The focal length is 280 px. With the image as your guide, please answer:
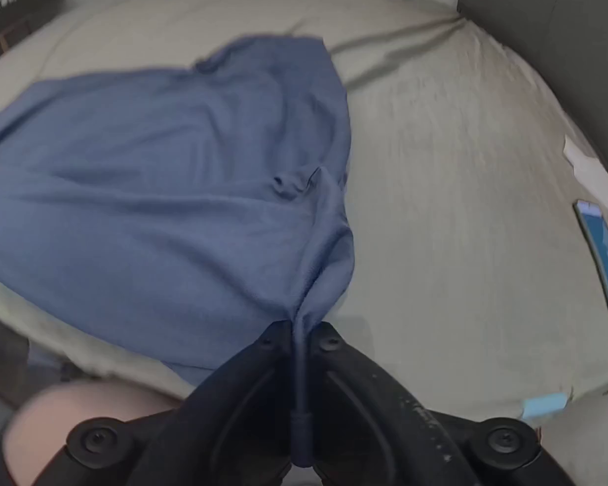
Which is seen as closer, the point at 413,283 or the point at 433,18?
the point at 413,283

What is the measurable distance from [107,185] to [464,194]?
34.5cm

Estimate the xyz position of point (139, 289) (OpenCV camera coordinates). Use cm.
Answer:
(-10.4, 3.3, 16.0)

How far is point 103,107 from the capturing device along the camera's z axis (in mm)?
276

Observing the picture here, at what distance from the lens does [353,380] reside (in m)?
0.072

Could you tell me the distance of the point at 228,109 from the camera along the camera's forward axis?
26.4 centimetres

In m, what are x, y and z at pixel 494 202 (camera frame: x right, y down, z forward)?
(0.204, -0.037, 0.254)

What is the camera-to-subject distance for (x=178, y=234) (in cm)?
18.2

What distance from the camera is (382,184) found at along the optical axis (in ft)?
0.832

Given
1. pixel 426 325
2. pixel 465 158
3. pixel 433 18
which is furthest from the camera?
pixel 433 18

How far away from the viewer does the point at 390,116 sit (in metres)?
0.310

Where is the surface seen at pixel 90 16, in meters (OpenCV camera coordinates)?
(-0.815, -0.801, 0.594)

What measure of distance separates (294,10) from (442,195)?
0.617 metres

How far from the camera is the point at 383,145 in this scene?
28.1cm

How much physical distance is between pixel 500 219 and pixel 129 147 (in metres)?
0.386

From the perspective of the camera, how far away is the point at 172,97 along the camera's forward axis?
10.97 inches

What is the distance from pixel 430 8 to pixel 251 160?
1065 millimetres

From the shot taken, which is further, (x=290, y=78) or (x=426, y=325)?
(x=290, y=78)

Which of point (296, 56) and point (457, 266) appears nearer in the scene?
point (457, 266)

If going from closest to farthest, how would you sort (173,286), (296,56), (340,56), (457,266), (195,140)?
1. (173,286)
2. (457,266)
3. (195,140)
4. (296,56)
5. (340,56)

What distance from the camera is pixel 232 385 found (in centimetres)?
7.0

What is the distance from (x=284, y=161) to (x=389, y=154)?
11.6 centimetres

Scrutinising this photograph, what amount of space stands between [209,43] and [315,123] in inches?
13.03
